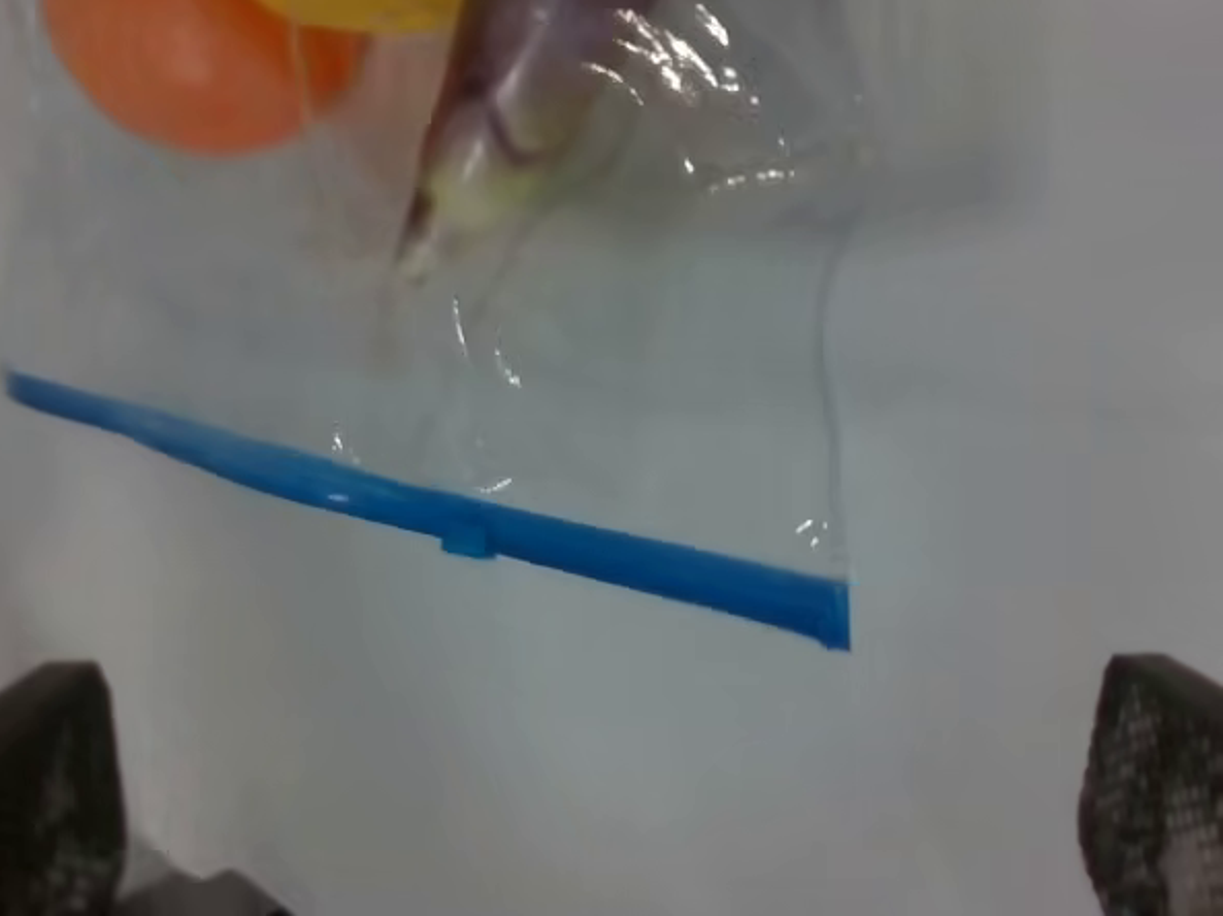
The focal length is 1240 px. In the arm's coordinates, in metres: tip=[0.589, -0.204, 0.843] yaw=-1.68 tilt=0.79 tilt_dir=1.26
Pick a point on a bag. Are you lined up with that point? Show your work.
Bag: pixel (605, 339)
Going straight down, the gripper lands at: (1146, 468)
Gap right in the image ≈ -0.127 m
Gap up in the image ≈ 0.006 m
Image right, in the arm's axes = (cos(yaw), sin(yaw)) = (cos(-1.68), sin(-1.68)) = (-0.109, -0.994)
Image up, in the arm's axes = (-sin(yaw), cos(yaw)) = (0.994, -0.109)
Move = gap right × image right + gap up × image up = -0.127 × (-0.109, -0.994) + 0.006 × (0.994, -0.109) = (0.020, 0.126) m
Goal = tip + move = (0.589, -0.204) + (0.020, 0.126) = (0.609, -0.078) m
Distance to move = √(0.020² + 0.126²) = 0.128 m
Lined up (within 0.02 m)? 0.128 ≥ 0.02, so no
